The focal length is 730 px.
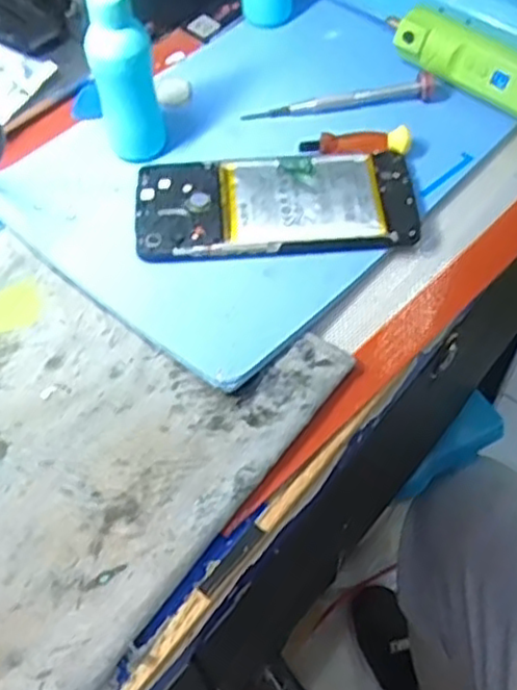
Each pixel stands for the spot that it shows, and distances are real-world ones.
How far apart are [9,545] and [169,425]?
0.091 metres

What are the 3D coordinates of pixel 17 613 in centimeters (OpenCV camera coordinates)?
(-10.4, 11.6, 31.2)

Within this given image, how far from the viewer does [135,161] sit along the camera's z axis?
460mm

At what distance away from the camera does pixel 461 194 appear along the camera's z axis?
44.0cm

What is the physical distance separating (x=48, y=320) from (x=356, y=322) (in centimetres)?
16.7

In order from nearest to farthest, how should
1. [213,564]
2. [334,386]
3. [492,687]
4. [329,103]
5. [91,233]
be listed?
[213,564], [334,386], [91,233], [329,103], [492,687]

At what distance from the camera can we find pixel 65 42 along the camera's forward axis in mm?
519

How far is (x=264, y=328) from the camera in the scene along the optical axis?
0.382 meters

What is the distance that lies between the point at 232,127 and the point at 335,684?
2.780 feet

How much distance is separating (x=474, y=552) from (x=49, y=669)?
37.0cm

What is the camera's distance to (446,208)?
1.425 feet

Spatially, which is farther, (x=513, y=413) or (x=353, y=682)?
(x=513, y=413)

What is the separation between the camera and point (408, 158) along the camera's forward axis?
451mm

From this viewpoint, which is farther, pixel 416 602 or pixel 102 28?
pixel 416 602

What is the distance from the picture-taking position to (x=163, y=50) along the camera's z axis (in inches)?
21.21

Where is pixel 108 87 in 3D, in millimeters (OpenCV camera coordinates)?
(-85, -146, 427)

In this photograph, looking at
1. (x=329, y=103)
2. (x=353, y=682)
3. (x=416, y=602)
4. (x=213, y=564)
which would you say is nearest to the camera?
(x=213, y=564)

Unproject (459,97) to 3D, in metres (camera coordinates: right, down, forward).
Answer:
(0.131, -0.161, 0.485)

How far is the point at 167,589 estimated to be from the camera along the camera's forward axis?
315 mm

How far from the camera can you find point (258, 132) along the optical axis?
467 mm

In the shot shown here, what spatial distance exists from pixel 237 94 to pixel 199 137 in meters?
0.051

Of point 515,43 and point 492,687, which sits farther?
point 492,687

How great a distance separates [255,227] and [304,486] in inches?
5.83
